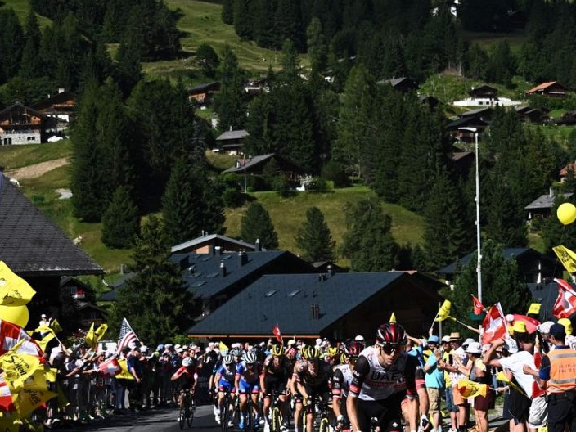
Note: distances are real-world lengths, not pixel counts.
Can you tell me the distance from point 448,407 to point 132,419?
477 inches

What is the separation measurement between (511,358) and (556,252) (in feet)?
5.85

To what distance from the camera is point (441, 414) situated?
31.3 metres

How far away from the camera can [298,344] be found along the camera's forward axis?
3013 centimetres

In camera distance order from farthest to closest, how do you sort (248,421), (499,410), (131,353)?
(131,353), (499,410), (248,421)

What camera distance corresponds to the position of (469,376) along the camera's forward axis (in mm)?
25438

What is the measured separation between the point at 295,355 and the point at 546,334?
9155 mm

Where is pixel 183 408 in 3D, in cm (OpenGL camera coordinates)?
(-257, -475, -3359)

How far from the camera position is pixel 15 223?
5987 centimetres

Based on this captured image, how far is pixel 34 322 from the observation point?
5222 cm

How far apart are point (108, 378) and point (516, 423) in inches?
939

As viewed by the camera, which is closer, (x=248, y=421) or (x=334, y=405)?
(x=334, y=405)

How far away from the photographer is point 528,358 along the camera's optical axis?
1979cm

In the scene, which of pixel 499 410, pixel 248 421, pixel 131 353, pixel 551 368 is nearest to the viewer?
pixel 551 368

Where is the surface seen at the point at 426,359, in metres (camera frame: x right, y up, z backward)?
(2.89, -2.99, -28.28)

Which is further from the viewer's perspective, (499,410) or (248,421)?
(499,410)

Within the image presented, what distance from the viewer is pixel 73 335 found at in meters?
63.1

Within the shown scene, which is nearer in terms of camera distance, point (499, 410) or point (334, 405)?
point (334, 405)

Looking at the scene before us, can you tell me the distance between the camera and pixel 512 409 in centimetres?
2109

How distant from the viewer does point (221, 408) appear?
103 ft

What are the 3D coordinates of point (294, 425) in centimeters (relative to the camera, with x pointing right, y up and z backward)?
(12, -404, -2614)

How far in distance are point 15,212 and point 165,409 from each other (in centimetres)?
1451

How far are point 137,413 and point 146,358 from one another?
5.56 metres
